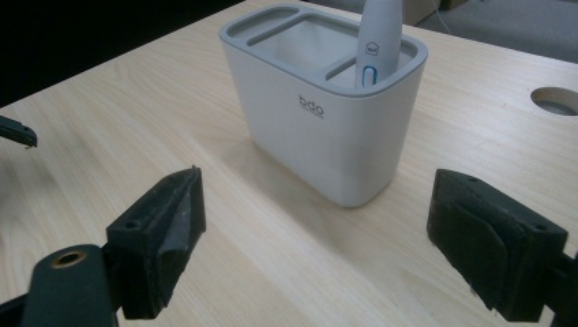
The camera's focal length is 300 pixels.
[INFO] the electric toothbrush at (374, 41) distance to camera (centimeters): 16
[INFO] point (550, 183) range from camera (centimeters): 24
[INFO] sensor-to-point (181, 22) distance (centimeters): 82
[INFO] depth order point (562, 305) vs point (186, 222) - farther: point (186, 222)
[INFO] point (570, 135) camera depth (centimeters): 27
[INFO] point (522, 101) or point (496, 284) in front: point (496, 284)
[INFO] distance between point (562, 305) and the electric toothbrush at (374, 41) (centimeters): 14
